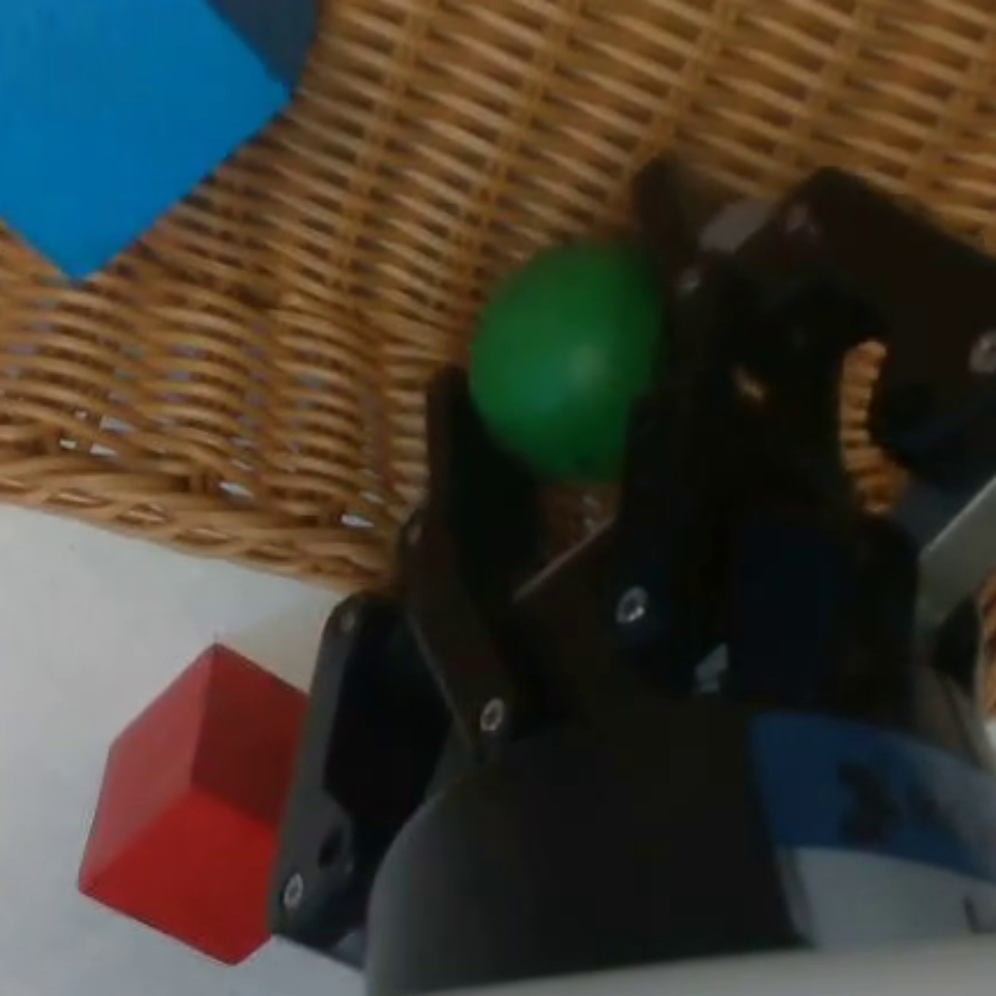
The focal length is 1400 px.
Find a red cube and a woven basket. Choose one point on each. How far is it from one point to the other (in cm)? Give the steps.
Red cube: pixel (183, 842), depth ~ 33.2 cm
Woven basket: pixel (213, 398), depth ~ 26.9 cm
Difference in the image plane ~ 10.1 cm
Depth difference = 33.2 - 26.9 = 6.3 cm
Distance = sqrt(difference in the image plane**2 + depth difference**2) = sqrt(10.1**2 + 6.3**2) = 11.9 cm
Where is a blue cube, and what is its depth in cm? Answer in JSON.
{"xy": [75, 75], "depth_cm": 20.3}
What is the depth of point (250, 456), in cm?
26.5
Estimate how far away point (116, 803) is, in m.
0.353
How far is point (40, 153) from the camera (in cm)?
21.0
